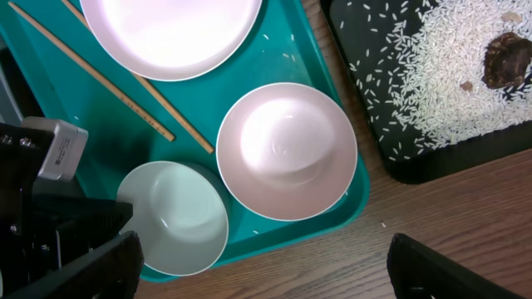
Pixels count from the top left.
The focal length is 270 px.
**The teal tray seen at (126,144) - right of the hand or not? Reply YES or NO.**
NO.

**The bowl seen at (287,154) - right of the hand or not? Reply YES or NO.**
YES.

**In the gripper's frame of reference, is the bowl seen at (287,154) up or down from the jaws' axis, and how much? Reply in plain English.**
In the gripper's own frame, the vertical correction needed to align with the bowl seen at (287,154) is 49 millimetres down.

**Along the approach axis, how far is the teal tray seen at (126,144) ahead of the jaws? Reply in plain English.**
Ignoring sideways offset, the teal tray seen at (126,144) is ahead of the fingertips along the gripper's axis by 211 millimetres.

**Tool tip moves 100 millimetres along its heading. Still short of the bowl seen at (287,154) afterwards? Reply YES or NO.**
YES.

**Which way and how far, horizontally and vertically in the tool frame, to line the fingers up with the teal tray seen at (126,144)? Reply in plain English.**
Aligning the claw with the teal tray seen at (126,144) in the gripper's own frame takes 160 millimetres to the left and 54 millimetres down.

